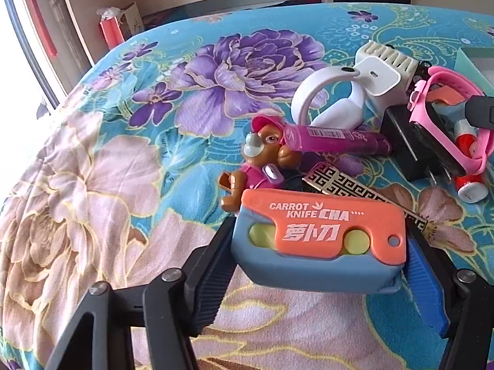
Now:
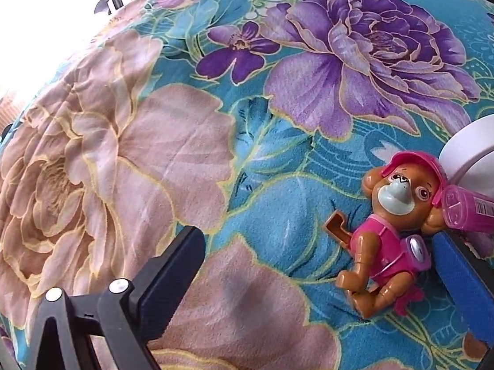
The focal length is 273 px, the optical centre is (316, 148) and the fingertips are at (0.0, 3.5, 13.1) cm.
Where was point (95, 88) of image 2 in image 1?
[62, 155]
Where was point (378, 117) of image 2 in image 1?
[252, 113]
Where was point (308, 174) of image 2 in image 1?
[208, 160]
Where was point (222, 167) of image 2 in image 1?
[154, 173]
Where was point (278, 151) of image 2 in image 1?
[187, 154]
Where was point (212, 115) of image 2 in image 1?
[144, 148]
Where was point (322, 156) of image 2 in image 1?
[216, 147]
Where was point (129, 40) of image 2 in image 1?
[78, 118]
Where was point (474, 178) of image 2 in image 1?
[325, 122]
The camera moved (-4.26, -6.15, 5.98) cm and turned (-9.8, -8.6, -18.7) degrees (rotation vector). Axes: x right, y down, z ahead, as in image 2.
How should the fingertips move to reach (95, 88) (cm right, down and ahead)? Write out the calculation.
Match in image 1: (62, 155)
Lens distortion: too large to triangulate
Depth ≈ 16.7 cm
Right of the camera ≈ -18.3 cm
Down from the camera ≈ -5.0 cm
From the fingertips = (right, down, depth) − fingertips = (-18.3, -5.0, 16.7) − (0.0, 3.5, 13.1) = (-18.3, -8.5, 3.6) cm
Is that point where the fingertips would close? no
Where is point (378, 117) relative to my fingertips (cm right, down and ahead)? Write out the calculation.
Match in image 1: (252, 113)
Lens distortion: small
Without the rotation = (252, 113) rotated by (9.8, 8.6, 18.7) degrees = (314, 53)
Shift in x = 314 − 378 = -64 px
Pixels from centre = 314 − 316 = -2 px
Depth = (focal length × move right − pixels from centre × move ahead) / shift = (273 × (-4.26) − (-2) × 5.98) / (-64) = (-1162.98 − (-11.96)) / (-64) = -1151.02 / (-64) = 18.0 cm
Right of the camera = (x − centre x) × depth / focal length = (378 − 316) × 18.0 / 273 = 4.1 cm
Down from the camera = (y − centre y) × depth / focal length = (117 − 148) × 18.0 / 273 = -2.0 cm
From the fingertips = (right, down, depth) − fingertips = (4.1, -2.0, 18.0) − (0.0, 3.5, 13.1) = (4.1, -5.5, 4.9) cm
Is that point where the fingertips would close? no
